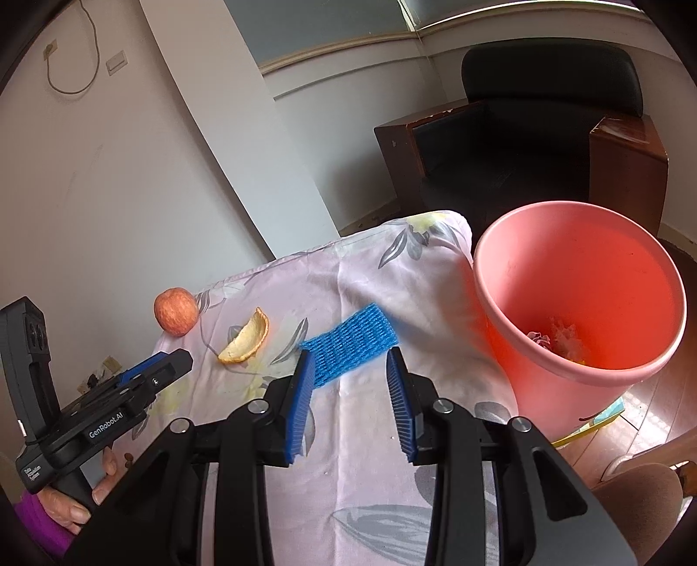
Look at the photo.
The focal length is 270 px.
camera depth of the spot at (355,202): 53.1 in
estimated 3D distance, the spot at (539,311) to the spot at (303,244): 35.4 in
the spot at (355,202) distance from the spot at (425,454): 54.1 in
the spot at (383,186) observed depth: 54.0 in
